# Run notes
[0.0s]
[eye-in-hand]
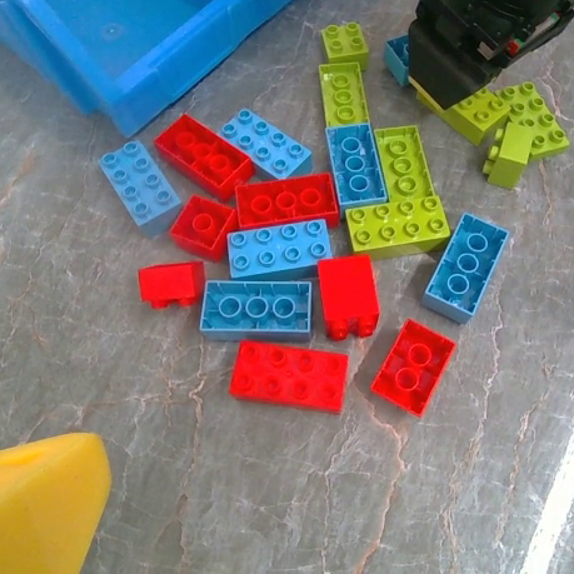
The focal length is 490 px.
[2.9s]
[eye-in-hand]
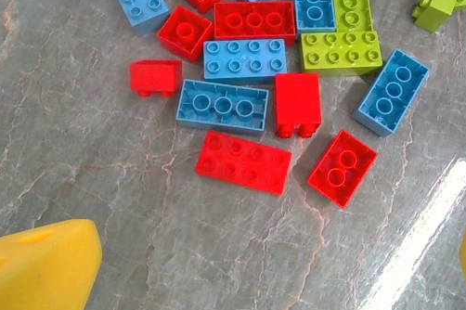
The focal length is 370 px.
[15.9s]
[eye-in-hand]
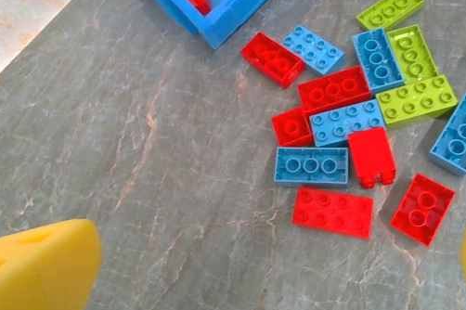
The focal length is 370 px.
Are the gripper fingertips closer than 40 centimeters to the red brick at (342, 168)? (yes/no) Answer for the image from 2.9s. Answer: yes
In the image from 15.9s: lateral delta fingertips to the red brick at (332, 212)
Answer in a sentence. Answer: The lateral move that lines the hand up with the red brick at (332, 212) is 4.4 centimeters to the right.
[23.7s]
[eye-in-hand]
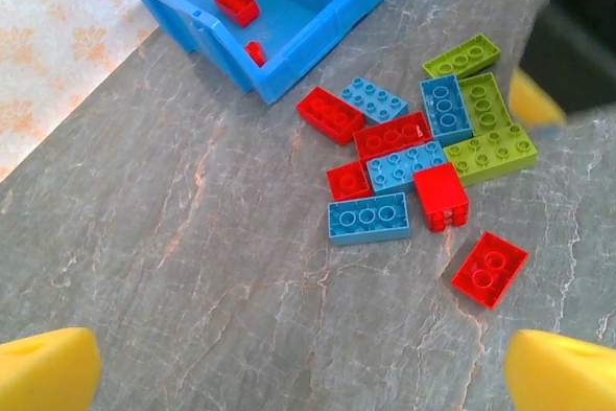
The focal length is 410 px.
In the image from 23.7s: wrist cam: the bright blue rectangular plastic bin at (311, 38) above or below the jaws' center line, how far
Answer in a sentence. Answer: In the gripper frame, the vertical correction needed to align with the bright blue rectangular plastic bin at (311, 38) is 3.4 centimeters up.
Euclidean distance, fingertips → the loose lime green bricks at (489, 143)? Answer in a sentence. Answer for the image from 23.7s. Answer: The separation between the fingertips and the loose lime green bricks at (489, 143) measures 29.4 centimeters.
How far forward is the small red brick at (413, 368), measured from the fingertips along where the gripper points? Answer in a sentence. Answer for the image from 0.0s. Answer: The forward distance from the fingertips along the gripper's axis to the small red brick at (413, 368) is 16.1 centimeters.
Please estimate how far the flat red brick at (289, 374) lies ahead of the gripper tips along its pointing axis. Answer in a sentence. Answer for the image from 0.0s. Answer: For the fingertips to be even with the flat red brick at (289, 374), the arm must advance 15.6 centimeters.
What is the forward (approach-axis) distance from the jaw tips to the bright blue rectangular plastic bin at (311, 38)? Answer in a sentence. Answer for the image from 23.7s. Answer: The forward distance from the fingertips along the gripper's axis to the bright blue rectangular plastic bin at (311, 38) is 37.4 centimeters.
